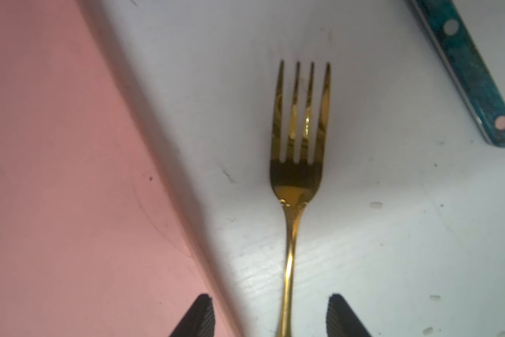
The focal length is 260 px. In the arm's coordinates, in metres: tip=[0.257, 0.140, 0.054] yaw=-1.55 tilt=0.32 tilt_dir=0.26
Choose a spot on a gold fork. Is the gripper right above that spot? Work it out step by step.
Gold fork: pixel (298, 177)
Spot straight below the gripper: (277, 246)
Error right in the picture ≈ 0.010 m
Error up in the picture ≈ 0.036 m
Picture right, in the arm's axes = (cos(yaw), sin(yaw)) = (cos(-1.55), sin(-1.55)) = (0.021, -1.000)
Picture up, in the arm's axes = (-sin(yaw), cos(yaw)) = (1.000, 0.021)
Move = error right × picture right + error up × picture up = 0.010 × (0.021, -1.000) + 0.036 × (1.000, 0.021) = (0.036, -0.009) m
Target = tip + move = (0.257, 0.140) + (0.036, -0.009) = (0.293, 0.131) m
Length of the move = √(0.036² + (-0.009)²) = 0.037 m
Lined up (within 0.02 m)? 0.037 ≥ 0.02, so no
